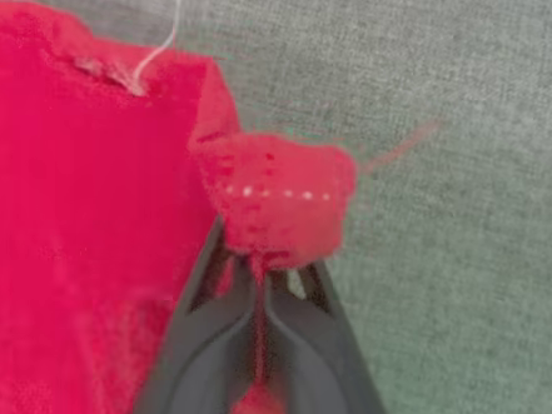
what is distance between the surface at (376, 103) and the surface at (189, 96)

4.6cm

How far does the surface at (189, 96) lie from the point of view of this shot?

14.8cm

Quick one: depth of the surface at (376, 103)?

15.3cm

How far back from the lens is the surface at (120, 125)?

14.8cm

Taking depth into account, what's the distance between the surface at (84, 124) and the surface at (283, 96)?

5.0cm

